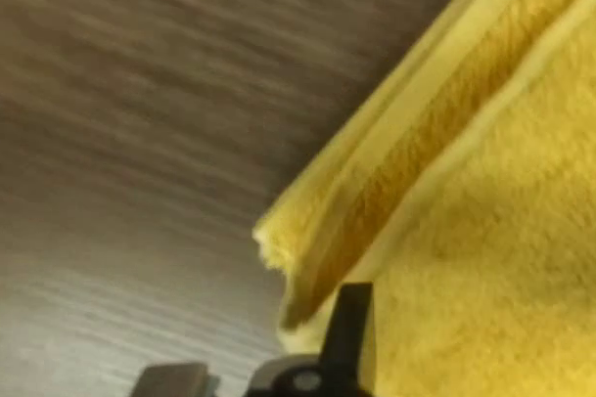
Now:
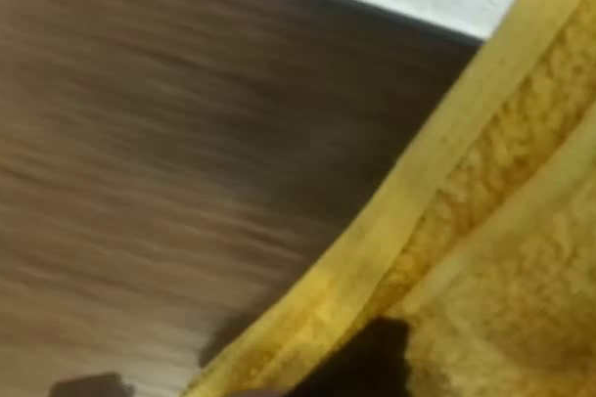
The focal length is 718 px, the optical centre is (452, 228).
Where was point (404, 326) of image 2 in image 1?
moved
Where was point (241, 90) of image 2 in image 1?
out of view
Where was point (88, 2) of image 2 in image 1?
out of view
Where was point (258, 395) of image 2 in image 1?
on the gripper
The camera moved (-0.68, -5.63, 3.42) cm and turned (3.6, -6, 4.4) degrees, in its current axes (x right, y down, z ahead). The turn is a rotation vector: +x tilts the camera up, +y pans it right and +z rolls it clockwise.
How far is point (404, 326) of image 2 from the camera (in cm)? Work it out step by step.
Match in image 1: it moved, so can't triangulate
Estimated depth: about 13.9 cm
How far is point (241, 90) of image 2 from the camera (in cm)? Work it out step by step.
Match in image 1: out of view, so can't triangulate
Estimated depth: about 12.9 cm
